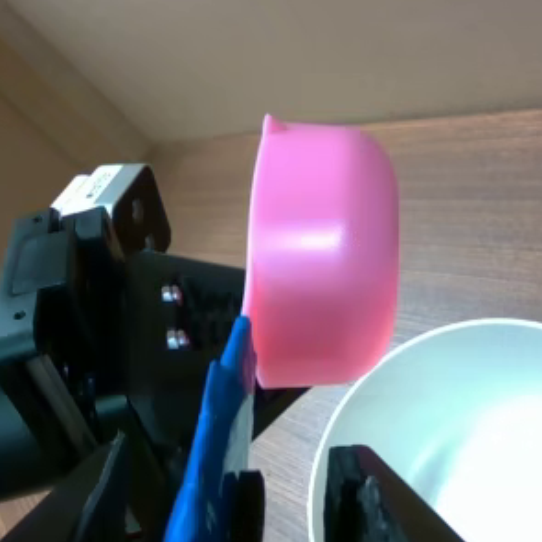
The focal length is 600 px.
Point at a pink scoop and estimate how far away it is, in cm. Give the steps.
Pixel: (322, 230)
Edges: (248, 250), (397, 260)
Size in pixels = √((397 − 248)² + (260 − 250)²) = 149 px
Physical size ≈ 3.5 cm
Distance from the camera = focal length × physical size / size in pixels = 600 × 3.5 / 149 = 14.1 cm
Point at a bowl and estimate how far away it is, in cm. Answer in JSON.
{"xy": [513, 421], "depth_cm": 32.0}
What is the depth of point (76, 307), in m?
0.158
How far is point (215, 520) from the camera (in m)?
0.082
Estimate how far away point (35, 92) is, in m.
0.896
